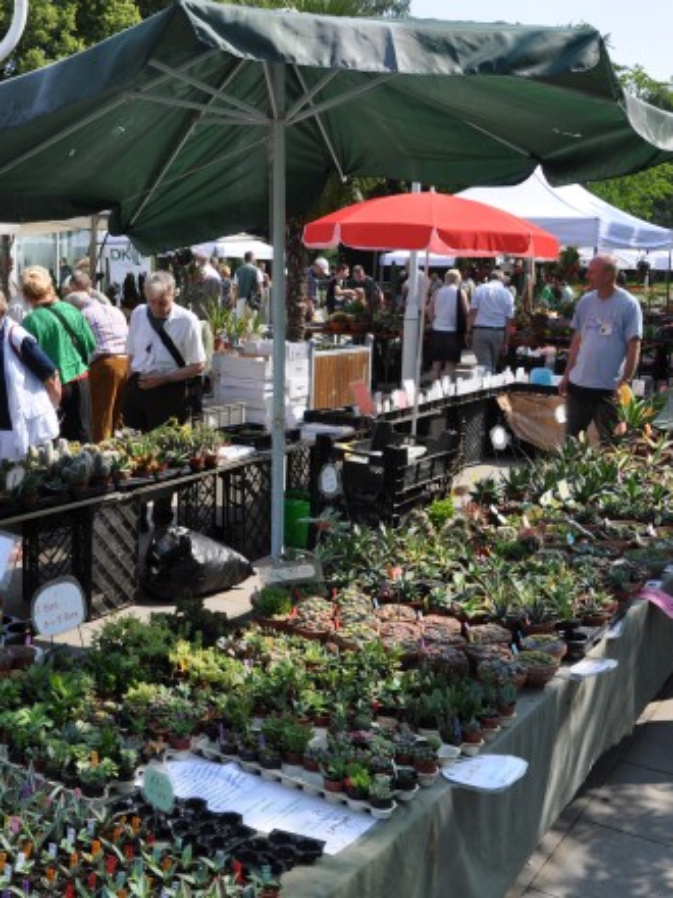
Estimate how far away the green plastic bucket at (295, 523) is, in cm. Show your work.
Edges: (297, 492), (297, 549)
Real size: about 37.0 cm
Apparent size = 549 - 492 = 57 px
Focal length: about 1050 px
Distance from the camera = focal length * real size / apparent size = 1050 * 37.0 / 57 = 681.6 cm
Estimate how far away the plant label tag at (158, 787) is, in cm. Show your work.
Edges: (152, 762), (164, 813)
Real size: about 12.8 cm
Apparent size = sqrt((164 - 152)^2 + (813 - 762)^2) = 52 px
Distance from the camera = focal length * real size / apparent size = 1050 * 12.8 / 52 = 258.5 cm
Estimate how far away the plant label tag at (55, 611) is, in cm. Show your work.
Edges: (58, 577), (58, 635)
Real size: about 18.5 cm
Apparent size = 635 - 577 = 58 px
Distance from the camera = focal length * real size / apparent size = 1050 * 18.5 / 58 = 334.9 cm
